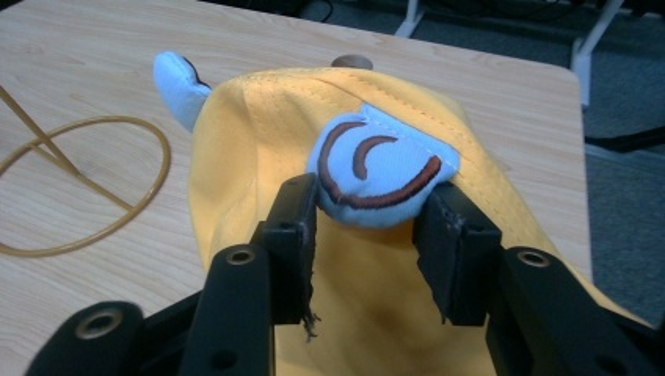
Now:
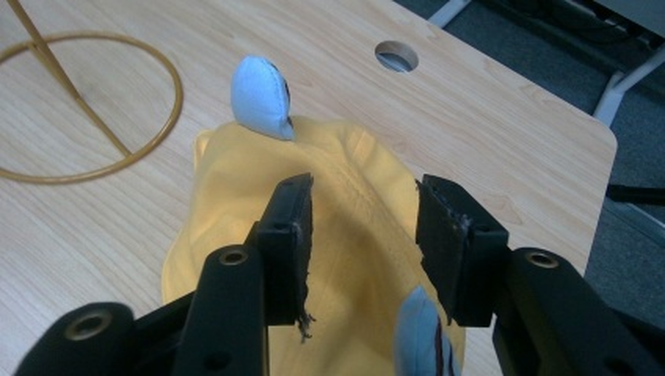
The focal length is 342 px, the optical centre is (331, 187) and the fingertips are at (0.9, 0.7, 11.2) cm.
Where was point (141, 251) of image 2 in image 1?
[158, 286]
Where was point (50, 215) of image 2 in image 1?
[71, 277]
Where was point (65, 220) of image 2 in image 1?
[84, 278]
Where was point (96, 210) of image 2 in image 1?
[111, 263]
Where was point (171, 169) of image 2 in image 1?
[172, 211]
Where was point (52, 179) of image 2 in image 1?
[66, 246]
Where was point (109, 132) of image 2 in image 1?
[110, 195]
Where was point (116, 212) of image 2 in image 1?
[129, 259]
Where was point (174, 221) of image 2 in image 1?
[184, 254]
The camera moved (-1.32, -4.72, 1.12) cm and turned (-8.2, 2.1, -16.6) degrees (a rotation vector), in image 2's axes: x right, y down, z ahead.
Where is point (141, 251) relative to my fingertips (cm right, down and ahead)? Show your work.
In image 1: (158, 286)
Lens distortion: small
Corrected for the turn = (158, 286) rotated by (8.2, -2.1, 16.6) degrees = (132, 182)
Disparity in y = 182 - 251 = -69 px
Pixels from centre = 182 - 187 = -5 px
Depth = (focal length · move down - pixels from centre · move ahead) / disparity = (342 · (-4.72) - (-5) · 1.12) / (-69) = (-1614.24 - (-5.6)) / (-69) = -1608.64 / (-69) = 23.3 cm
Right of the camera = (x - centre x) · depth / focal length = (141 - 331) · 23.3 / 342 = -12.9 cm
Down from the camera = (y - centre y) · depth / focal length = (251 - 187) · 23.3 / 342 = 4.4 cm
Offset = (right, down, depth) - fingertips = (-12.9, 4.4, 23.3) - (0.9, 0.7, 11.2) = (-13.8, 3.7, 12.1) cm
Between the fingers? no
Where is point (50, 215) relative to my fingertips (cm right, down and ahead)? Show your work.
In image 1: (71, 277)
Lens distortion: small
Corrected for the turn = (71, 277) rotated by (8.2, -2.1, 16.6) degrees = (46, 148)
Disparity in y = 148 - 215 = -67 px
Pixels from centre = 148 - 187 = -39 px
Depth = (focal length · move down - pixels from centre · move ahead) / disparity = (342 · (-4.72) - (-39) · 1.12) / (-67) = (-1614.24 - (-43.68)) / (-67) = -1570.56 / (-67) = 23.4 cm
Right of the camera ≈ -19.4 cm
Down from the camera ≈ 1.9 cm
Offset = (right, down, depth) - fingertips = (-19.4, 1.9, 23.4) - (0.9, 0.7, 11.2) = (-20.3, 1.2, 12.2) cm
Between the fingers? no
